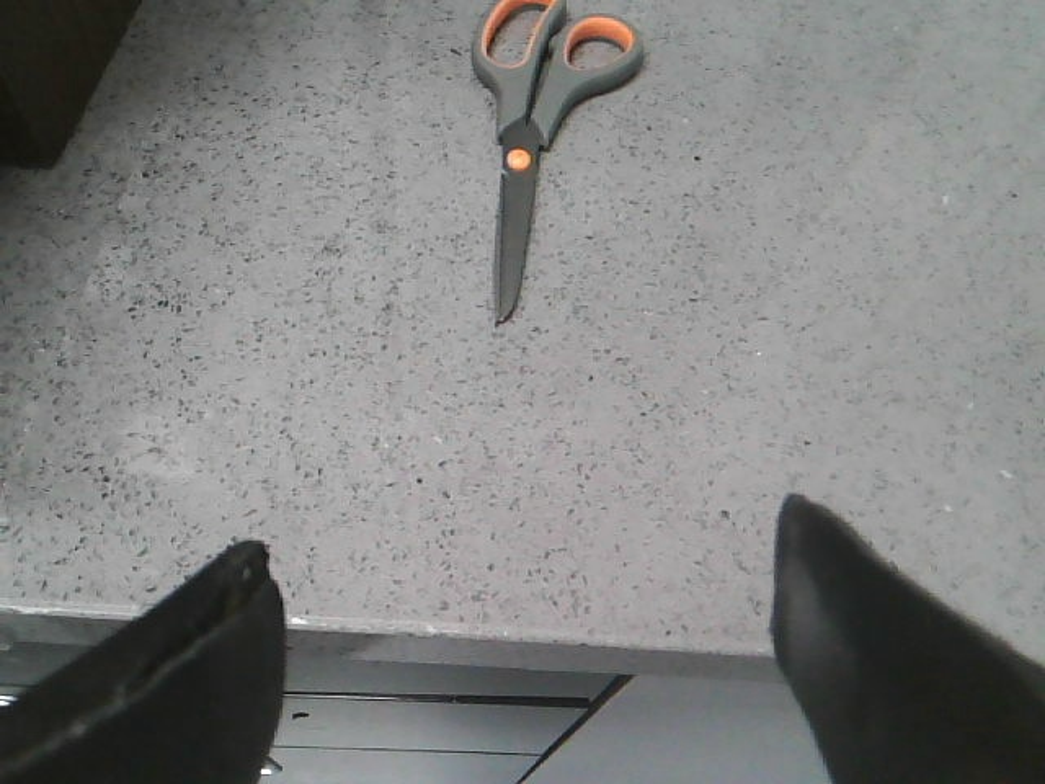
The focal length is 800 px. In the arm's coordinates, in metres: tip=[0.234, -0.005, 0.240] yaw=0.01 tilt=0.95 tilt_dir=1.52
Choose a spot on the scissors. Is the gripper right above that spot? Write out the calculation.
Scissors: at (539, 89)
Going straight down, the gripper lands at: (498, 751)
Gap right in the picture ≈ 0.018 m
Gap up in the picture ≈ 0.277 m
Picture right, in the arm's axes = (cos(yaw), sin(yaw)) = (cos(0.01), sin(0.01)) = (1.000, 0.010)
Picture up, in the arm's axes = (-sin(yaw), cos(yaw)) = (-0.010, 1.000)
Move = gap right * picture right + gap up * picture up = 0.018 * (1.000, 0.010) + 0.277 * (-0.010, 1.000) = (0.015, 0.277) m
Target = tip + move = (0.234, -0.005) + (0.015, 0.277) = (0.249, 0.272) m
Length of the move = sqrt(0.015^2 + 0.277^2) = 0.277 m
Lined up (within 0.02 m)? 0.277 >= 0.02, so no
